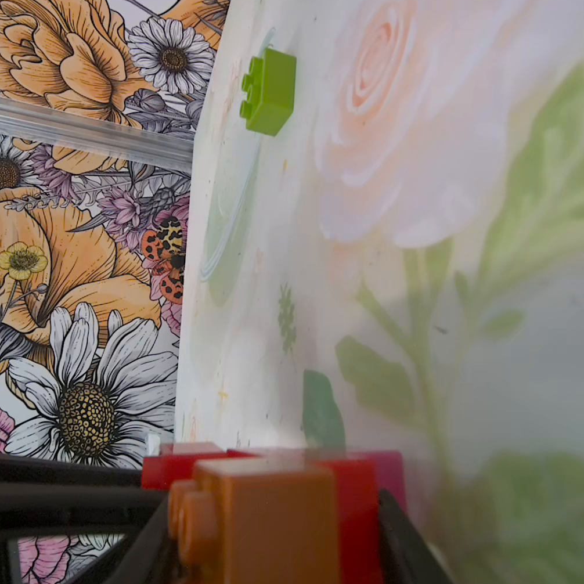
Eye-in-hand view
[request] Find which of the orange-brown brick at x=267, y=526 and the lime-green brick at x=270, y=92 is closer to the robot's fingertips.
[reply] the orange-brown brick
